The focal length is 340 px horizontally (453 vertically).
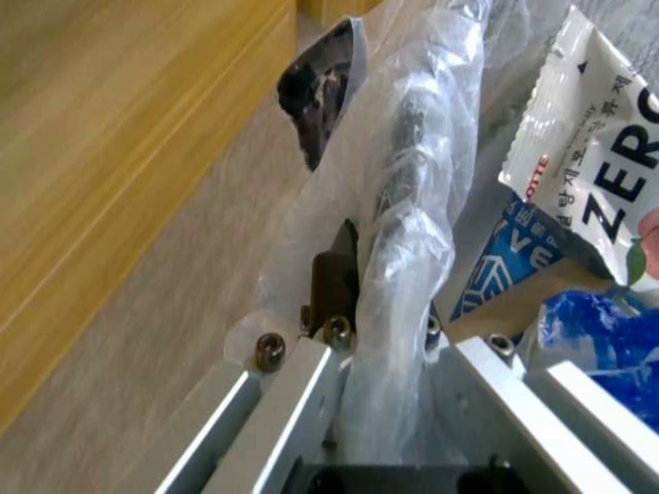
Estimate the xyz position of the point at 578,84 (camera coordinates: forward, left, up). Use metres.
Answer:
(0.151, -0.114, 0.057)

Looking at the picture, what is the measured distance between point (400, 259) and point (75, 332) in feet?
1.36

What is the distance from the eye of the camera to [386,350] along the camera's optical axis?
3.67 inches

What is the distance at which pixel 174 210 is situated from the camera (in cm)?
44.1

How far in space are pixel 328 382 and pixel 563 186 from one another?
131 mm

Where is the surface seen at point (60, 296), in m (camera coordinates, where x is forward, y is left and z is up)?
(0.344, 0.280, -0.035)

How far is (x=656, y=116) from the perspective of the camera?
0.13m

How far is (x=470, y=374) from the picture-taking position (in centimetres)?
8.4

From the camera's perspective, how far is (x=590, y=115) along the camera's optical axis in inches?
5.86

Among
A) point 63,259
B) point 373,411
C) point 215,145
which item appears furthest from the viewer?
point 215,145

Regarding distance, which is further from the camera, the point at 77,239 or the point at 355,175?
the point at 77,239

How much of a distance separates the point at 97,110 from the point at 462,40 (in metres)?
0.36

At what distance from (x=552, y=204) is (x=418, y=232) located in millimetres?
88

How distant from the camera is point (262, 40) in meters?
0.47

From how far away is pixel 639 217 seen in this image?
0.14 metres

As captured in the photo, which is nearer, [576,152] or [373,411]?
[373,411]

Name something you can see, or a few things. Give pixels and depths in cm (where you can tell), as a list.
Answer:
- blue carton (512, 256)
- white wrapper (596, 151): 14.6 cm

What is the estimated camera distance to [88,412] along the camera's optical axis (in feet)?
1.16
